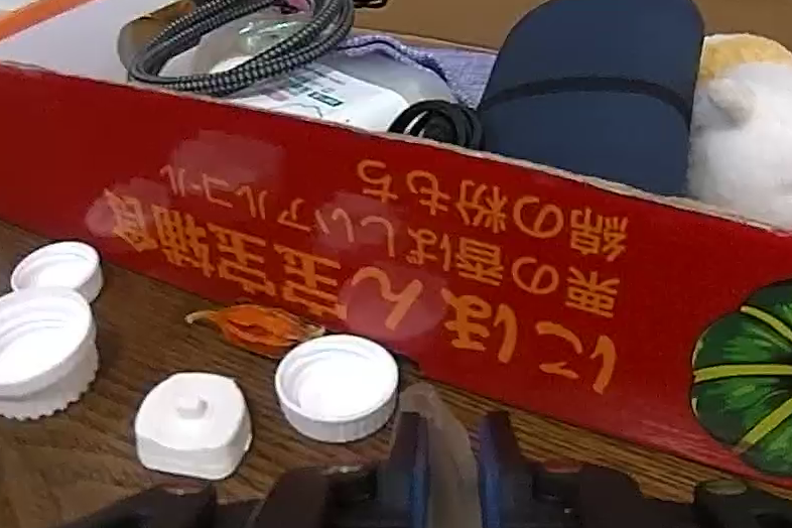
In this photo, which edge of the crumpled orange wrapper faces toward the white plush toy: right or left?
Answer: Right.
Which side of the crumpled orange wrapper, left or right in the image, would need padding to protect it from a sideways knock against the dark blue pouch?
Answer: Right.
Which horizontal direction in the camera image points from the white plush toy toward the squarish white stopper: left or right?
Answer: Left.
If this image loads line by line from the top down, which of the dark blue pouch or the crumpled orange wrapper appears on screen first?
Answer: The dark blue pouch.
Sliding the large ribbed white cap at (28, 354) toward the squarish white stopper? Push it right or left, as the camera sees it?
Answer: Right.
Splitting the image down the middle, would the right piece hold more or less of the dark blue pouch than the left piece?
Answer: More.
